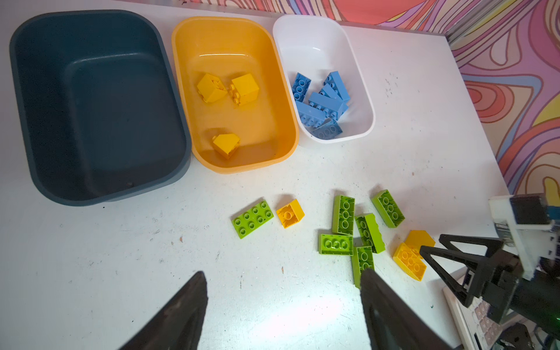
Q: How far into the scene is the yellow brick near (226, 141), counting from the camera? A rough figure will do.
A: Roughly 31 cm.
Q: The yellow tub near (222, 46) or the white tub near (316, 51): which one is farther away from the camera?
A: The white tub.
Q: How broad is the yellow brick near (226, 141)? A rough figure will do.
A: Roughly 4 cm.
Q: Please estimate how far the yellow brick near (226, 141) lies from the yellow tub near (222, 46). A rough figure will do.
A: Roughly 18 cm.
